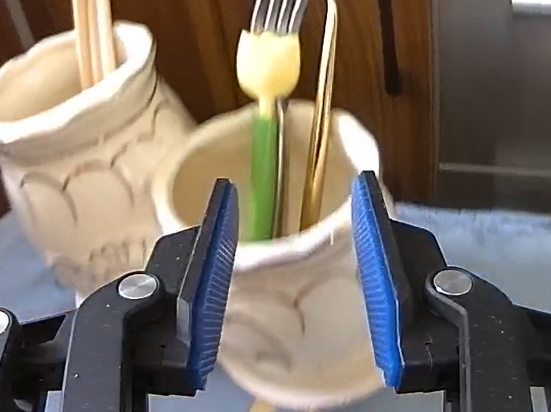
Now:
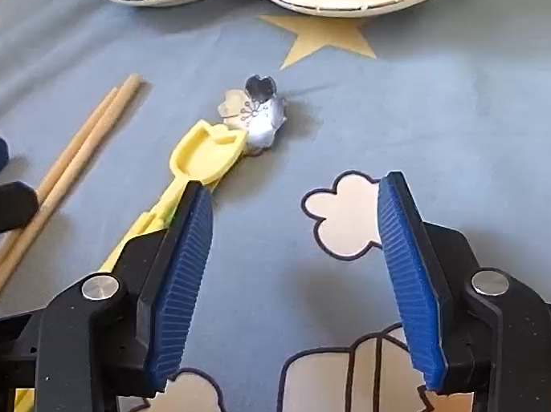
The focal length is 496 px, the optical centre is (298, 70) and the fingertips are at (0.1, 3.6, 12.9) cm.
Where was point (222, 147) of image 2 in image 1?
out of view
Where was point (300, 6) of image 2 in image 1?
[258, 391]
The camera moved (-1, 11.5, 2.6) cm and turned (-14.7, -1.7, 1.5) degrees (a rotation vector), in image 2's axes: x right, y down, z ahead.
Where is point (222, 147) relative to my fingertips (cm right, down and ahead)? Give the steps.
Same point in image 1: out of view, so can't triangulate
Estimated depth ≈ 16.5 cm
Right of the camera = (x - centre x) × depth / focal length = (222 - 298) × 16.5 / 496 = -2.5 cm
Down from the camera = (y - centre y) × depth / focal length = (147 - 70) × 16.5 / 496 = 2.6 cm
Offset = (right, down, depth) - fingertips = (-2.5, 2.6, 16.5) - (0.1, 3.6, 12.9) = (-2.6, -1.0, 3.6) cm
If I closed now, would that point be between the fingertips? no
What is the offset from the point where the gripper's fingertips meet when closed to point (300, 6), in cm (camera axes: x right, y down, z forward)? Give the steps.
Same point in image 1: (258, 391)
Lens distortion: too large to triangulate
Estimated depth ≈ 18.6 cm
Right of the camera = (x - centre x) × depth / focal length = (300 - 298) × 18.6 / 496 = 0.1 cm
Down from the camera = (y - centre y) × depth / focal length = (6 - 70) × 18.6 / 496 = -2.4 cm
Offset = (right, down, depth) - fingertips = (0.1, -2.4, 18.6) - (0.1, 3.6, 12.9) = (0.0, -6.0, 5.7) cm
If I closed now, would that point be between the fingertips? no
